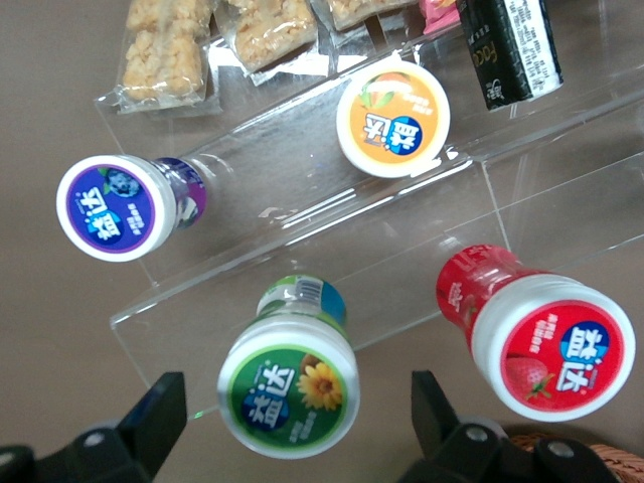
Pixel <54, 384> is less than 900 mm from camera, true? Yes
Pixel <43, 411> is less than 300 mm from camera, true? No
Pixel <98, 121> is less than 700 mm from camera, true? Yes
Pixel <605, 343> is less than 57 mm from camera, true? No
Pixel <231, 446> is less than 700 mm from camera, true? Yes
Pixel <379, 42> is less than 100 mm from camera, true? No
